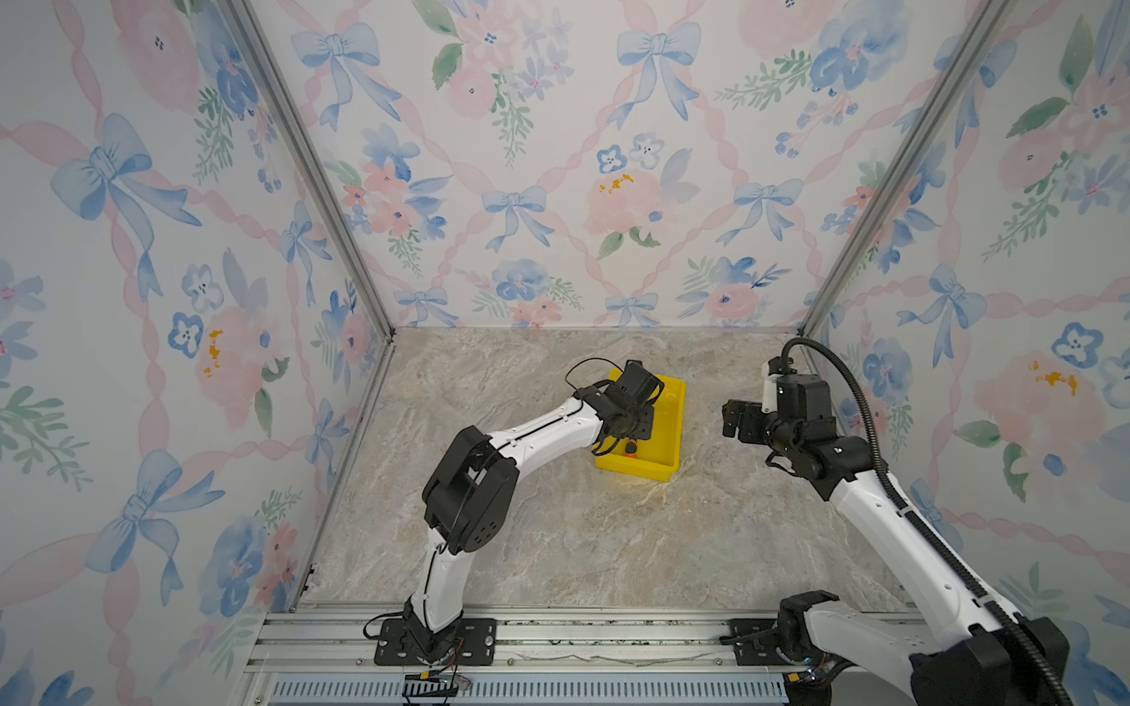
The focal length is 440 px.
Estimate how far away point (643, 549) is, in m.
0.859
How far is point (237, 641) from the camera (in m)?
0.713
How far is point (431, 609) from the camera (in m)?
0.613
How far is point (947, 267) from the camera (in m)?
0.809
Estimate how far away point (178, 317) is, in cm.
58.0
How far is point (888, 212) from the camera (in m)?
0.944
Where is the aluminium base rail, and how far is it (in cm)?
(546, 655), 74.8 cm
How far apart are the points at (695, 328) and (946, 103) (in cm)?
65.9
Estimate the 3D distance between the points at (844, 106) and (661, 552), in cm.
91.5
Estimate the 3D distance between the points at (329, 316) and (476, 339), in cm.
35.7
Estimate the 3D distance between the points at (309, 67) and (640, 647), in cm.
116.4
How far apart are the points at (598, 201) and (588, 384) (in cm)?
42.9
